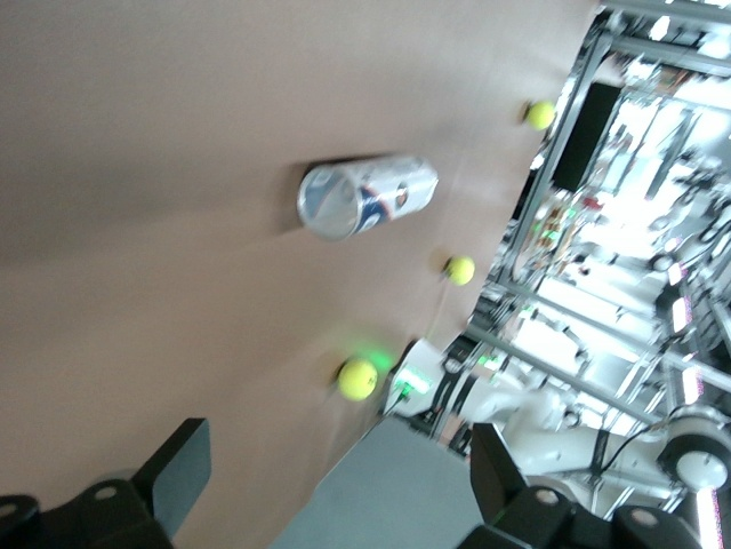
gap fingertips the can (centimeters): 31.4
